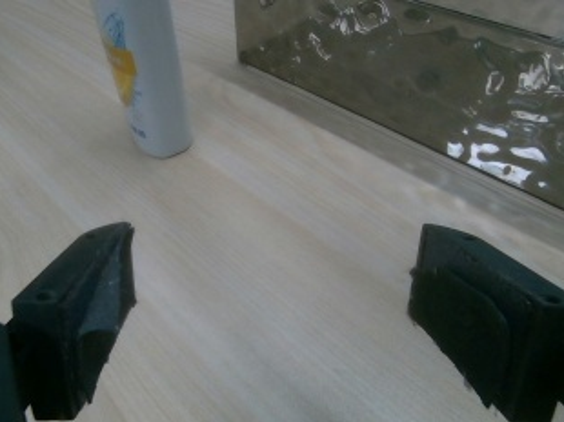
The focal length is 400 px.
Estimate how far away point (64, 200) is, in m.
0.227
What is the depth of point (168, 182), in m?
0.231
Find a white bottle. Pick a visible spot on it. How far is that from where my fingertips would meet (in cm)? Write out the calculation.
Where the fingertips would meet: at (267, 241), depth ~ 11.2 cm
White bottle: at (135, 28), depth ~ 18.5 cm
Forward = object depth - fingertip depth = 18.5 - 11.2 = 7.3 cm
Right of the fingertips ~ -5.6 cm
Down from the fingertips ~ -9.6 cm
Distance = sqrt(forward**2 + right**2 + down**2) = sqrt(7.3**2 + (-5.6)**2 + (-9.6)**2) = 13.3 cm
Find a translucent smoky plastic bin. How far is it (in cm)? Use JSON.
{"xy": [501, 93], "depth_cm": 18.4}
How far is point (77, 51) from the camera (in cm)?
34.0
